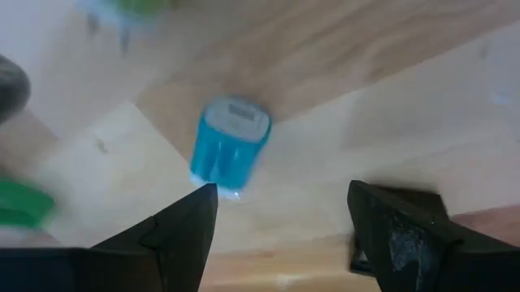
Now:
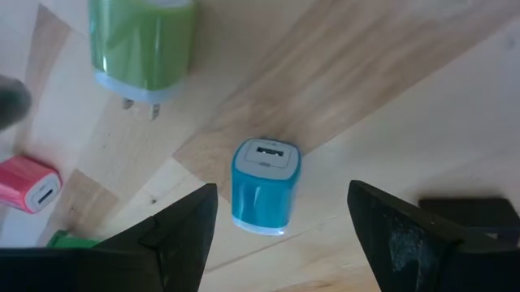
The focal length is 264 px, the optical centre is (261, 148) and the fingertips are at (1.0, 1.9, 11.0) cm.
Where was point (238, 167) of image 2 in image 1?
[207, 122]
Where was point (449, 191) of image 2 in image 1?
[396, 181]
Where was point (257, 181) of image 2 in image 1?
[224, 140]
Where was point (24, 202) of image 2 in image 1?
out of view
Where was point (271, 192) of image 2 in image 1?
[236, 153]
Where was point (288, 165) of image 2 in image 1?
[257, 129]
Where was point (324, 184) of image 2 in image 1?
[286, 156]
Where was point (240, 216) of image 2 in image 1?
[197, 172]
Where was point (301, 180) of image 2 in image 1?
[266, 147]
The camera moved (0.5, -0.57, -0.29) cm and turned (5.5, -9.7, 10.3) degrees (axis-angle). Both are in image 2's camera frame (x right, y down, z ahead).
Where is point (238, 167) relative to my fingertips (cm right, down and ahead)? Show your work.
Match in image 1: (207, 122)
Lens distortion: small
Without the rotation = (207, 122) rotated by (-5.5, 9.7, -10.3) degrees = (251, 153)
Disparity in y = 153 − 167 = -14 px
Pixels from centre = 153 − 148 = 5 px
Depth = (focal length × move down − pixels from centre × move ahead) / disparity = (264 × (-0.57) − 5 × (-0.29)) / (-14) = (-150.48 − (-1.45)) / (-14) = -149.03 / (-14) = 10.6 cm
Right of the camera = (x − centre x) × depth / focal length = (238 − 261) × 10.6 / 264 = -0.9 cm
Down from the camera = (y − centre y) × depth / focal length = (167 − 148) × 10.6 / 264 = 0.8 cm
Offset = (right, down, depth) − fingertips = (-0.9, 0.8, 10.6) − (1.0, 1.9, 11.0) = (-1.9, -1.1, -0.4) cm
Is that point where the fingertips would close? maybe
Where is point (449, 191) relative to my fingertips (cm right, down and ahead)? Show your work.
Match in image 1: (396, 181)
Lens distortion: small, but there's too little parallax to triangulate reliably
Depth by eye ≈ 11.7 cm
Right of the camera = (x − centre x) × depth / focal length = (449 − 261) × 11.7 / 264 = 8.3 cm
Down from the camera = (y − centre y) × depth / focal length = (191 − 148) × 11.7 / 264 = 1.9 cm
Offset = (right, down, depth) − fingertips = (8.3, 1.9, 11.7) − (1.0, 1.9, 11.0) = (7.3, 0.0, 0.7) cm
Is that point where the fingertips would close? no
